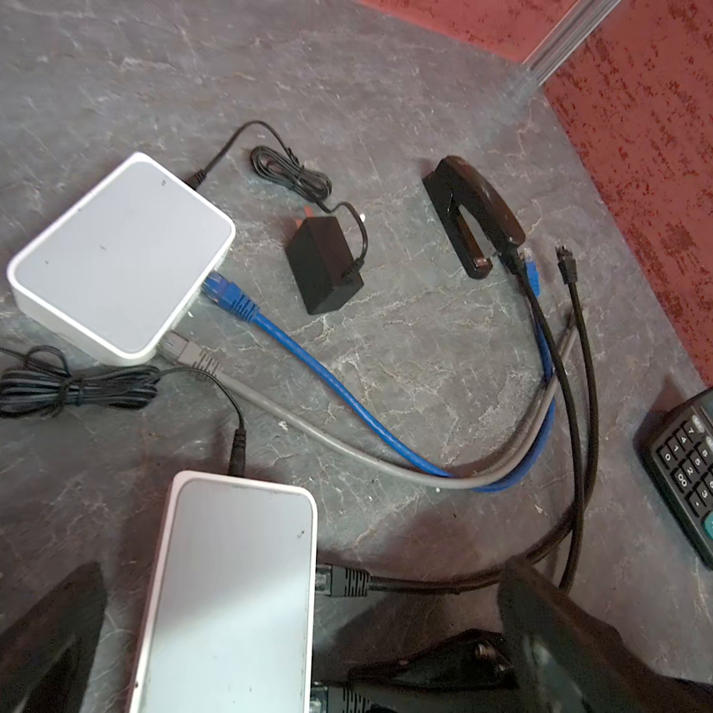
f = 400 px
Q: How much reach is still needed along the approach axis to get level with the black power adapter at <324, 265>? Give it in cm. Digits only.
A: 17.8
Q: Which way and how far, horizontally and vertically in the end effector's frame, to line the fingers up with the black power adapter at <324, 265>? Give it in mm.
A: right: 17; up: 23
